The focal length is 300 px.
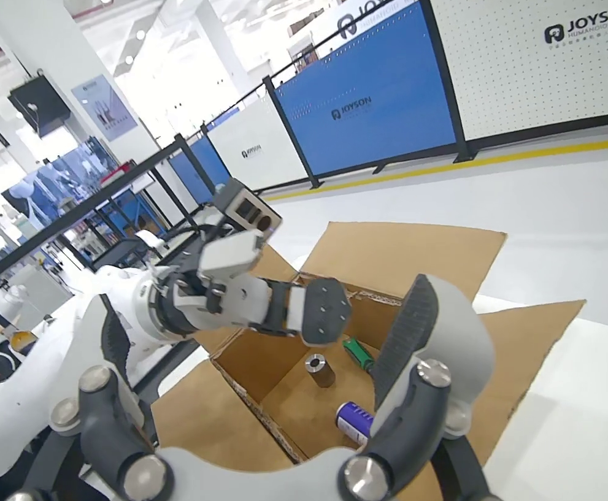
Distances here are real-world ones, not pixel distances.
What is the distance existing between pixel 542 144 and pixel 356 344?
7.213 feet

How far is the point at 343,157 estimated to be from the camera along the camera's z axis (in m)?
3.056

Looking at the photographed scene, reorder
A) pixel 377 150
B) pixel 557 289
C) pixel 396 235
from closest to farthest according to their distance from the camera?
pixel 396 235
pixel 557 289
pixel 377 150

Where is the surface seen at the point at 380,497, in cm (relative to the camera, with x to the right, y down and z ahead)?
(1.4, 4.7, 5.5)

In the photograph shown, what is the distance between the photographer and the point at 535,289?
120.7cm

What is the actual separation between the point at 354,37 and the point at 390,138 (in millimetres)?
830

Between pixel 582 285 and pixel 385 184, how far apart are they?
164.0 cm

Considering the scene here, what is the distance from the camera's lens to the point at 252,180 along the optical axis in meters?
3.967

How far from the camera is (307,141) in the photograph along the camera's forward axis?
10.435 feet

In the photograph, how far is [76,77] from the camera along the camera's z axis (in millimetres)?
3274

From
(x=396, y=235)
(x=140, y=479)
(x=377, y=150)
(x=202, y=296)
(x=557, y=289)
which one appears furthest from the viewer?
(x=377, y=150)

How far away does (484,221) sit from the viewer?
1.662 metres

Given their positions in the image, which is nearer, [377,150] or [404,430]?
[404,430]

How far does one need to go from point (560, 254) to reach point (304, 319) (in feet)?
4.838

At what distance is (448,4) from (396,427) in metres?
2.500

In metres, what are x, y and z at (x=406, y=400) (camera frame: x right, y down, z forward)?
(0.024, 0.037, 0.073)

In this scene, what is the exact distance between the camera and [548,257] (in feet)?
4.266

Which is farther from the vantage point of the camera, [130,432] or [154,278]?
[154,278]

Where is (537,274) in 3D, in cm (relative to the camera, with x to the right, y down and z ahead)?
(93.4, 10.4, 126.0)

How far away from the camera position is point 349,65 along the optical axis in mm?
2457

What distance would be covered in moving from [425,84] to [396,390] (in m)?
2.611

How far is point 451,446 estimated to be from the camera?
0.257 feet

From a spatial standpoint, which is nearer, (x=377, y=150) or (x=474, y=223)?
(x=474, y=223)
